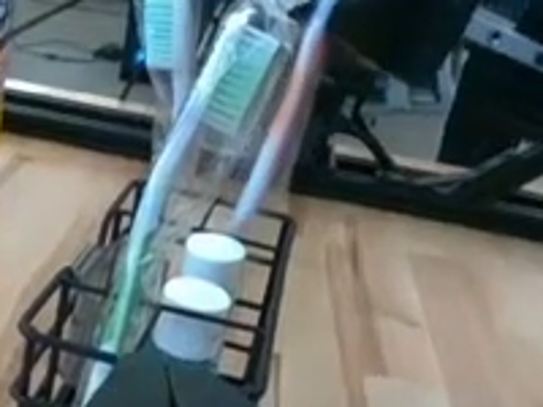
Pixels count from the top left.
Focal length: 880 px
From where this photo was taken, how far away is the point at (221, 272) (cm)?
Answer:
Approximately 32.2 cm.
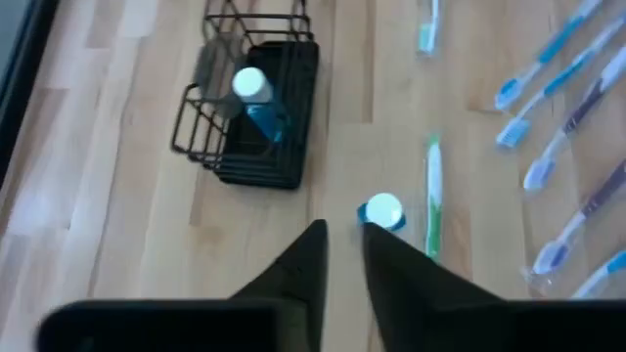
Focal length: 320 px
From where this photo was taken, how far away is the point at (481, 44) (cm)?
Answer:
Approximately 35.3 cm.
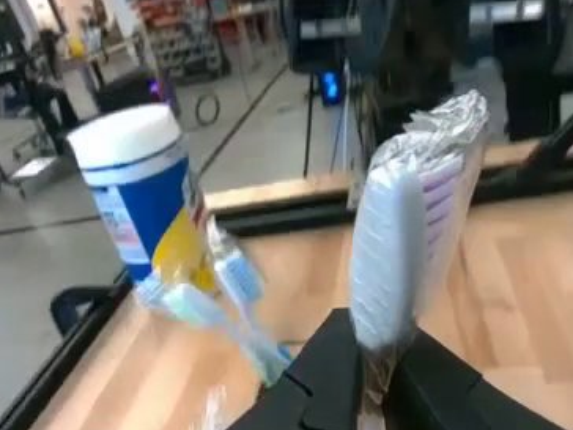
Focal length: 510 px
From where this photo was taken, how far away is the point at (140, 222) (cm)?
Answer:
Approximately 52.1 cm.
